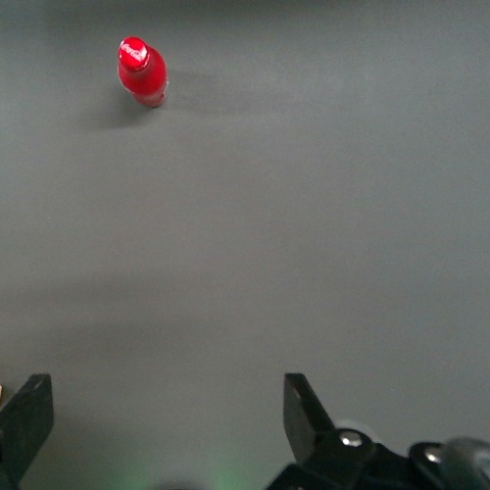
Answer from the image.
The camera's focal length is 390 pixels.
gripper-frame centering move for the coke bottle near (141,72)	Left: 3.6 centimeters, up: 18.9 centimeters
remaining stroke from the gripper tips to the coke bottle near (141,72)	24.5 centimeters
